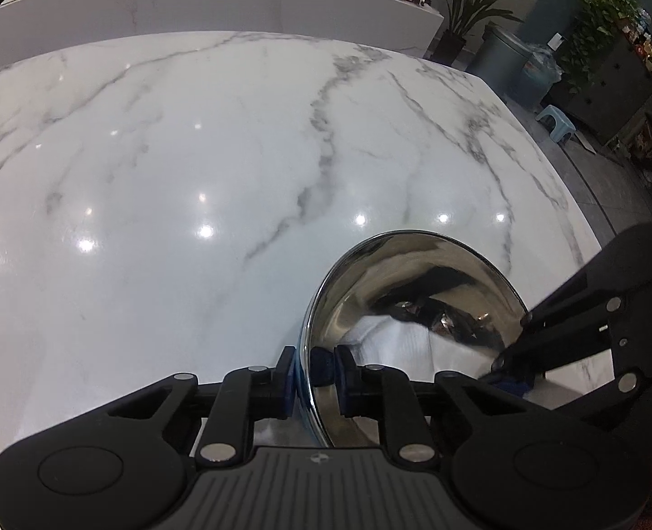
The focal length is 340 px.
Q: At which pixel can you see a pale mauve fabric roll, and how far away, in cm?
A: I can't find the pale mauve fabric roll in this picture.
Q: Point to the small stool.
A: column 555, row 119
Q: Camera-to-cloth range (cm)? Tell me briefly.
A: About 19.1 cm from the camera.
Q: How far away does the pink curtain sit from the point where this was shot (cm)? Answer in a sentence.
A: This image doesn't seem to have a pink curtain in it.
